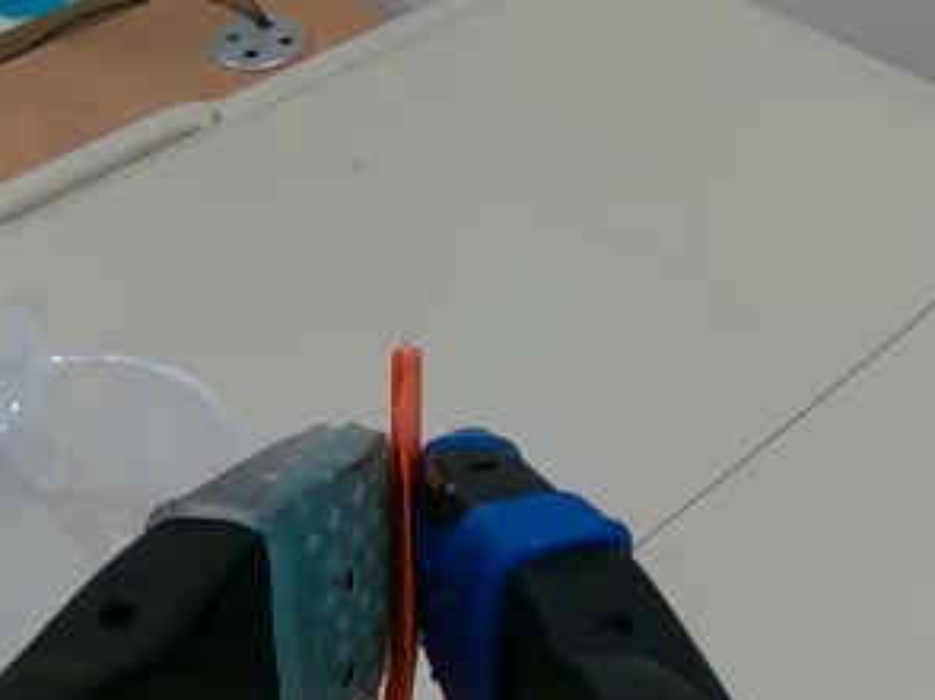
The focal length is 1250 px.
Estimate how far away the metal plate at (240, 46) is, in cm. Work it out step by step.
Real size ≈ 7.3 cm
Edge pixels: (211, 42), (306, 42)
Apparent size = 306 - 211 = 95 px
Distance from the camera = focal length × real size / apparent size = 1250 × 7.3 / 95 = 96.1 cm
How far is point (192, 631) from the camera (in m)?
0.09
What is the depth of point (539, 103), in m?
0.50
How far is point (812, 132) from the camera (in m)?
0.49
